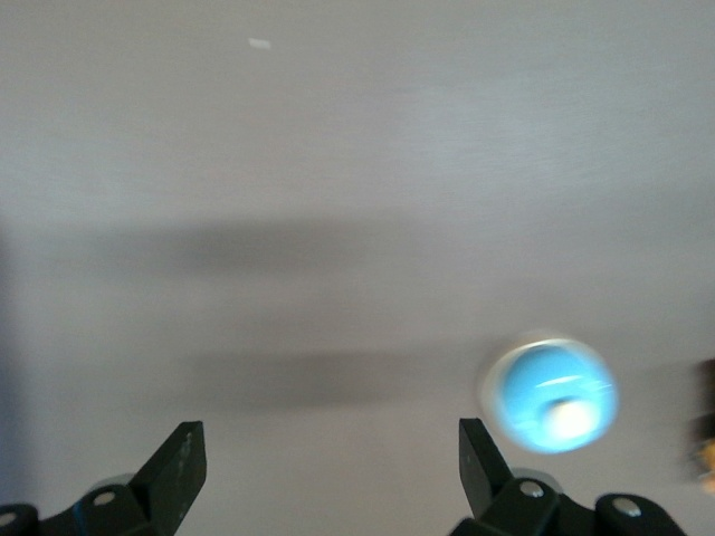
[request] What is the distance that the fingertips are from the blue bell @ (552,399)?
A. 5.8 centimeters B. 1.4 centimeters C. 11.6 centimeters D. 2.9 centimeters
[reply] C. 11.6 centimeters
